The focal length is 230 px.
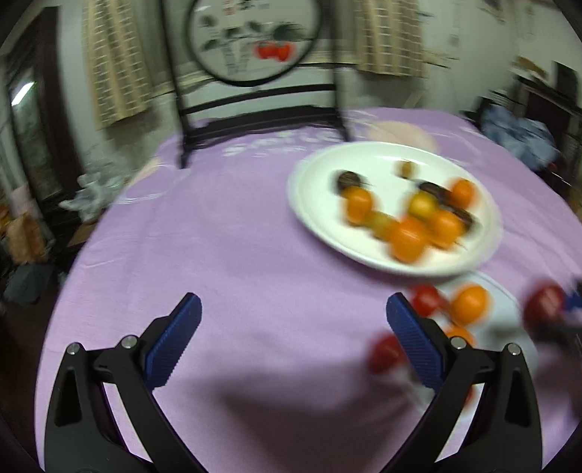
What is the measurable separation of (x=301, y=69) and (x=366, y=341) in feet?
3.623

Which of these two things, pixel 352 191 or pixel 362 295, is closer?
pixel 362 295

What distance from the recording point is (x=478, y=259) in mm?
151

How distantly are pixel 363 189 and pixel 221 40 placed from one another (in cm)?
42.9

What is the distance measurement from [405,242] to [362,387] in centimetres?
12.1

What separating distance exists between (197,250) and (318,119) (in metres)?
0.383

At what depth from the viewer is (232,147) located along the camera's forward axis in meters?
0.445

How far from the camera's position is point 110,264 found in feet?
0.740

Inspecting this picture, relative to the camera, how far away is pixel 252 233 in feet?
0.834

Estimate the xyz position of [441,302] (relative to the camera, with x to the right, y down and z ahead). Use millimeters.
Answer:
(119, 53, 149)

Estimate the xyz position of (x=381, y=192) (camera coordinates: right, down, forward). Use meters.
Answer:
(0.119, -0.057, 0.281)

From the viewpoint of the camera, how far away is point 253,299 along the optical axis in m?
0.194

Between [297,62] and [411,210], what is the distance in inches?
13.74

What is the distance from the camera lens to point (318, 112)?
1.465ft

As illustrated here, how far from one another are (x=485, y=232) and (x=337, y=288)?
0.587ft

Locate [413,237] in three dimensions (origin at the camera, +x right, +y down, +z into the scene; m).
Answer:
(0.104, 0.001, 0.175)

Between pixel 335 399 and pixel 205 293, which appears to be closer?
pixel 335 399

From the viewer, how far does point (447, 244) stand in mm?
188

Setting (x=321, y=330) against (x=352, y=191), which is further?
(x=352, y=191)

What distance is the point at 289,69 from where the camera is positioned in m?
0.358

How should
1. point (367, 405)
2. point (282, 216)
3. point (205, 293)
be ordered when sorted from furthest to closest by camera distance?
point (282, 216) → point (205, 293) → point (367, 405)

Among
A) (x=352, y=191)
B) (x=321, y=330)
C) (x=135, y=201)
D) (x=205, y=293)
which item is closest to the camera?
(x=321, y=330)

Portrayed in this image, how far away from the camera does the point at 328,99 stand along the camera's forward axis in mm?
962
